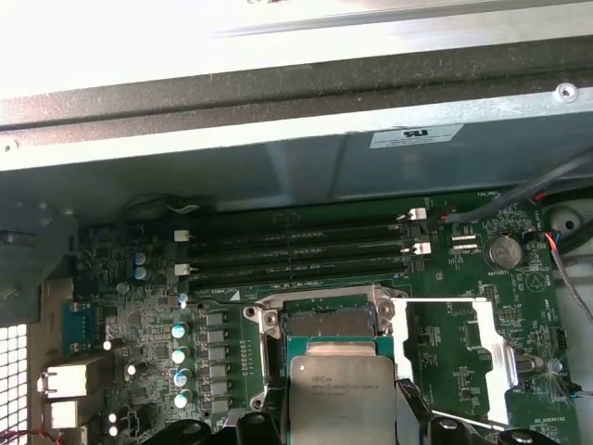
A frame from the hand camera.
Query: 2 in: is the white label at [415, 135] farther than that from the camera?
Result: Yes.
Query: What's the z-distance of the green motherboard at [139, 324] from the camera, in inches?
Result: 9.1 in.
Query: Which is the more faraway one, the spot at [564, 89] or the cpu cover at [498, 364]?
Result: The cpu cover at [498, 364].
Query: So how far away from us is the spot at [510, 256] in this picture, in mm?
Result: 223 mm.
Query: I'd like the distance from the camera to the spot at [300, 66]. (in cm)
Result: 8.9 cm.
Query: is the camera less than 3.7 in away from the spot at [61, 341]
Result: No.
